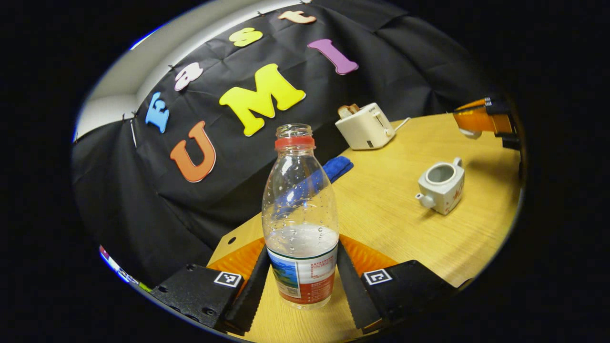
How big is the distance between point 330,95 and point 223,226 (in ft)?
3.04

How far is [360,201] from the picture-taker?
1.061 feet

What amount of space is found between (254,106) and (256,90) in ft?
0.32

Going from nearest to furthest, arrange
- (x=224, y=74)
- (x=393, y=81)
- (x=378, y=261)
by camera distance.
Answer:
(x=378, y=261) → (x=393, y=81) → (x=224, y=74)

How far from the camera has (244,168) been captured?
641 mm

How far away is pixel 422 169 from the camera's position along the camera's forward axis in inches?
10.31

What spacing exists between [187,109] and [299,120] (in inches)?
25.42

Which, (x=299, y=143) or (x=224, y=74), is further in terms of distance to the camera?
(x=224, y=74)

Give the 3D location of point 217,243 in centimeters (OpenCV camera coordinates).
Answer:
(-52.1, 47.9, 70.6)

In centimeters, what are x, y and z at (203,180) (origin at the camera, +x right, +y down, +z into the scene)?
(-50.3, 4.1, 63.0)

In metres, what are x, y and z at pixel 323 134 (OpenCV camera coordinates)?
(0.083, -0.192, 0.633)

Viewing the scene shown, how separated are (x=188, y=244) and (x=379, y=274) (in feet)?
3.04

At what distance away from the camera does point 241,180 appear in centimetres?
64.8

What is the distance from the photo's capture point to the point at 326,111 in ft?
1.97

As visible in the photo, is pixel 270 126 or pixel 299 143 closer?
pixel 299 143

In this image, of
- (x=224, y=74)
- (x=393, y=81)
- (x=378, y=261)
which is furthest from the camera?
(x=224, y=74)

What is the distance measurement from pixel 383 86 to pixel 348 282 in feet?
2.67

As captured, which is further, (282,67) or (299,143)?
(282,67)

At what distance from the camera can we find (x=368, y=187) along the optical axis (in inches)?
13.69

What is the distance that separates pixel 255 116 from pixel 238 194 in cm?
41.5

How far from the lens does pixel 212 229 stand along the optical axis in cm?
69.1

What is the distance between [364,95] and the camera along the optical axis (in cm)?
58.7

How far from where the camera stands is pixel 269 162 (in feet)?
2.11
